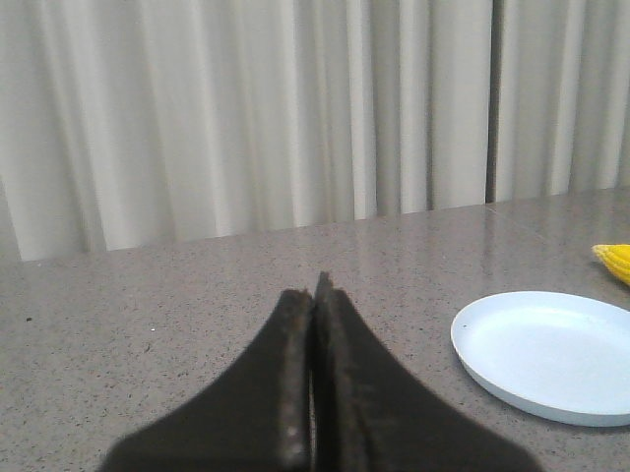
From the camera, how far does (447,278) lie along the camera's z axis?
60.0 centimetres

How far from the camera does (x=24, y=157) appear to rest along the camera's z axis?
28.37 inches

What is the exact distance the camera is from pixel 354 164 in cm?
82.2

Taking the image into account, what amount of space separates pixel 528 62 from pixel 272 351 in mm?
877

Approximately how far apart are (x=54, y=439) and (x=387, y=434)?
0.414 meters

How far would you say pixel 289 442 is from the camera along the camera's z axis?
2.36 inches

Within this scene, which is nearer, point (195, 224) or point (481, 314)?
point (481, 314)

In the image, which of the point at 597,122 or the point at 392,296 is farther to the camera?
the point at 597,122

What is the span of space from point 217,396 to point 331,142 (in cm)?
75.9

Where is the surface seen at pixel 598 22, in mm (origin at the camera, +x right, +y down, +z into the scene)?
(483, -328, 829)

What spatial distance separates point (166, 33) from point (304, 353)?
72.1cm

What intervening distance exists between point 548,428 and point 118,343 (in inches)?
16.10

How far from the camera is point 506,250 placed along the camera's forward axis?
0.668 m

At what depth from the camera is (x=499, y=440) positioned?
62mm

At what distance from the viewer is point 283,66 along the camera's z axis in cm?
74.9

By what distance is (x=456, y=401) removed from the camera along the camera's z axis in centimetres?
39.2

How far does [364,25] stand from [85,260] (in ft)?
1.850

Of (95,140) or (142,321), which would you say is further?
(95,140)

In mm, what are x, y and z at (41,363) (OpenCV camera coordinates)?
(-274, 149, 487)

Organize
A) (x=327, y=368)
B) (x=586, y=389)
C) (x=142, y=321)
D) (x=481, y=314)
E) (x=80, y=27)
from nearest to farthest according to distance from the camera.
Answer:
(x=327, y=368) < (x=586, y=389) < (x=481, y=314) < (x=142, y=321) < (x=80, y=27)

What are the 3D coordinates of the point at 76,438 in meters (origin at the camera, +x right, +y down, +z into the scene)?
(-0.189, 0.176, 0.383)

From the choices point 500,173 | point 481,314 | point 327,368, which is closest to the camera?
point 327,368

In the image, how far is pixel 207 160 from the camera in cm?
77.1
